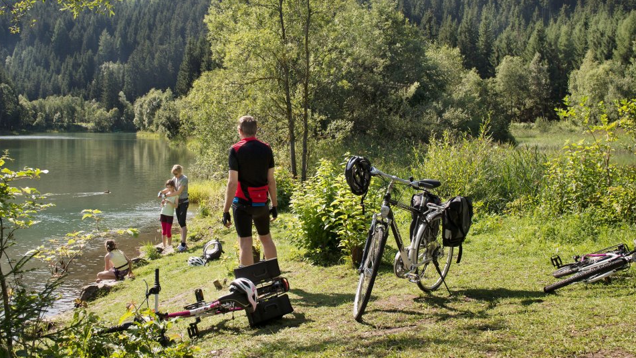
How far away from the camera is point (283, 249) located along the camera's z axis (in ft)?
32.3

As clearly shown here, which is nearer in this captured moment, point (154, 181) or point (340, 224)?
point (340, 224)

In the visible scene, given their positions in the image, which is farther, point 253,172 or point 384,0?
point 384,0

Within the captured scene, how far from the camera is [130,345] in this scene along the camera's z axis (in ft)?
11.9

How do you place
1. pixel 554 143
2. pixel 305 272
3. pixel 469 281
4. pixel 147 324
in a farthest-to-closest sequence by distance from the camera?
pixel 554 143
pixel 305 272
pixel 469 281
pixel 147 324

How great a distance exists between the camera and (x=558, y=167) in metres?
9.14

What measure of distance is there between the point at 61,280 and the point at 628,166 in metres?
8.60

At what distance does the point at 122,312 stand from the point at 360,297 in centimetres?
414

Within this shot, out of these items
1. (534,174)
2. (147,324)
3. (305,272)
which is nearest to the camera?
(147,324)

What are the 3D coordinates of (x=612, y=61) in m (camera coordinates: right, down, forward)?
(40.34, -16.06, 69.88)

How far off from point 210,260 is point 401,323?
6.20 meters

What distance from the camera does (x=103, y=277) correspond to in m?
10.5

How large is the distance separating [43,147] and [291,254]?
5929 cm

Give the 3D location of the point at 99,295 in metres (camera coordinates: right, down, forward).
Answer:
(-4.10, 2.19, 9.62)

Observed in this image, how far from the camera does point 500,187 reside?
1120cm

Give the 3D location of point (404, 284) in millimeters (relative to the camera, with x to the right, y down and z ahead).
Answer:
(1040, 1254, 6144)

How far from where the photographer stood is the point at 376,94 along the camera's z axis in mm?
26688

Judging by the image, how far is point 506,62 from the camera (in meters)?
74.5

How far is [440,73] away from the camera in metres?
31.1

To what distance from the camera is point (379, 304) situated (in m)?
5.37

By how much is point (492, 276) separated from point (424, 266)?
53.3 inches

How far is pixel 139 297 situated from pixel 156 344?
5065 mm
